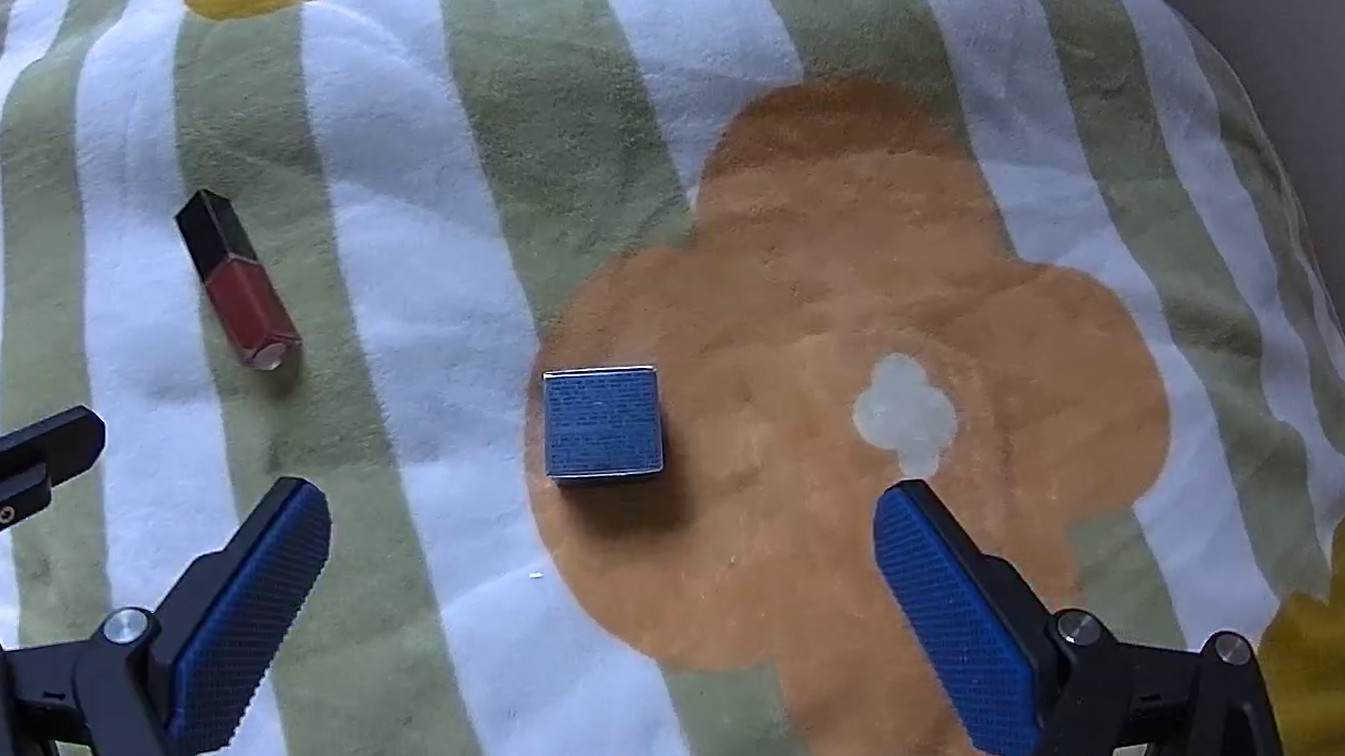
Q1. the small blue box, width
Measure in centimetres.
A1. 3.8

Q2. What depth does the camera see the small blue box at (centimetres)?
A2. 20.7

